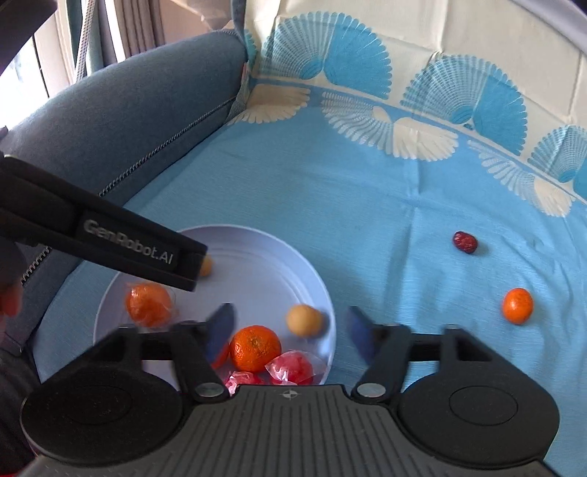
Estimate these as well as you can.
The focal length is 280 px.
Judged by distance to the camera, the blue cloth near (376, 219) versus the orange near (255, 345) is farther.
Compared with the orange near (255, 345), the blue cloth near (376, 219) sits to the right in the photo.
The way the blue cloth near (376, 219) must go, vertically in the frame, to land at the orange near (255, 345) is down.
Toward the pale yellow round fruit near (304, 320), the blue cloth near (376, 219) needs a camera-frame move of 86 mm left, 84 mm down and 104 mm back.
